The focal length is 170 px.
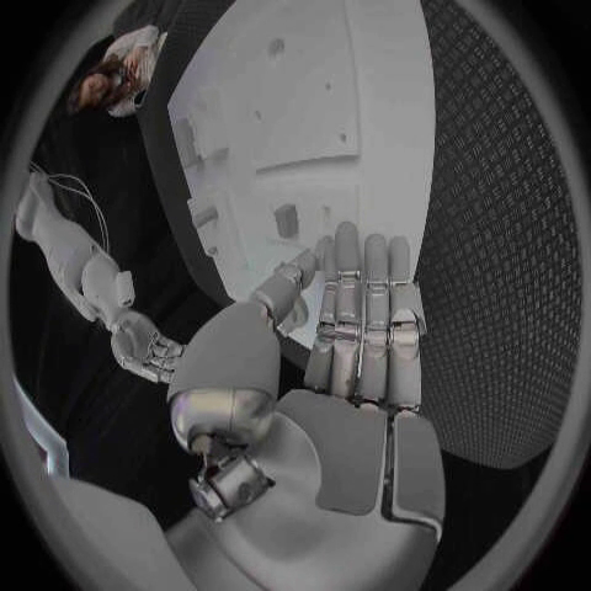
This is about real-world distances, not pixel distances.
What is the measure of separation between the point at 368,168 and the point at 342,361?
0.10 metres

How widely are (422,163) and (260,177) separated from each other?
0.15 metres

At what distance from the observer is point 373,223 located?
0.12 metres

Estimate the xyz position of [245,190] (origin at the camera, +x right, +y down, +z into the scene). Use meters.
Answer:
(-0.061, -0.101, 0.177)

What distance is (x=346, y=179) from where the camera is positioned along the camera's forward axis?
0.11 m

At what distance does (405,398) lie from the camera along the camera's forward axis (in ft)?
0.23

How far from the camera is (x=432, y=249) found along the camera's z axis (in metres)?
0.10

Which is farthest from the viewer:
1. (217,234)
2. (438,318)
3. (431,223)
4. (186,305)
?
(186,305)

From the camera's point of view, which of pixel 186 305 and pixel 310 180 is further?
pixel 186 305

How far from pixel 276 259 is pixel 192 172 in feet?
0.67

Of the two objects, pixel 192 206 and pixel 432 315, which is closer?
pixel 432 315

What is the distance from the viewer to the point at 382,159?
0.09m

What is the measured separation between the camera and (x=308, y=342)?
26.7 cm

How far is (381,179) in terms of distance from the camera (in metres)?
0.10

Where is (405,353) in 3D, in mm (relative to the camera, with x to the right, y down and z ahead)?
(59, 25, 78)

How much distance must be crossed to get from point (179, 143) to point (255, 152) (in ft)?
0.46

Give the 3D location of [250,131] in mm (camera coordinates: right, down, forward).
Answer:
(-45, -128, 127)

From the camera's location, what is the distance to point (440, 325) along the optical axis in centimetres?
11.9

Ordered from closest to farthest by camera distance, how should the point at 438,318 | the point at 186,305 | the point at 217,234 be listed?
the point at 438,318 → the point at 217,234 → the point at 186,305

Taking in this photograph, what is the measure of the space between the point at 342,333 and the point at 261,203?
5.44 inches

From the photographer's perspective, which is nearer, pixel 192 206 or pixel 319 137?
pixel 319 137

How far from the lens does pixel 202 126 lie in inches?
5.67

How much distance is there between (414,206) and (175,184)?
450 millimetres
